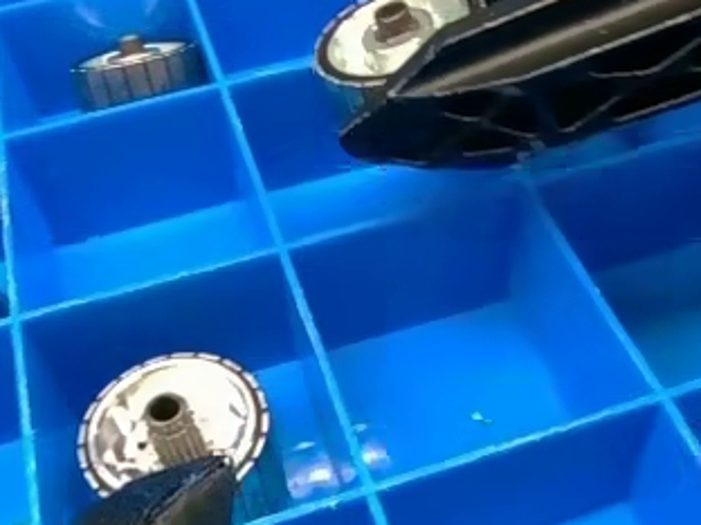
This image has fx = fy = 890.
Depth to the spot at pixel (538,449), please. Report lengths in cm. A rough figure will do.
Approximately 15 cm.
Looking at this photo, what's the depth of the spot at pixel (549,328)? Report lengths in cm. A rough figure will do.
Its depth is about 19 cm.
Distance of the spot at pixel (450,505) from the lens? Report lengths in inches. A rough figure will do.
About 6 in from the camera.
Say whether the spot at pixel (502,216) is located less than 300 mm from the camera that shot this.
Yes.
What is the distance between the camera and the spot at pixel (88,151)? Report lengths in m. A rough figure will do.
Its depth is about 0.21 m.
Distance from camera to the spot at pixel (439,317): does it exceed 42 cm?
No.
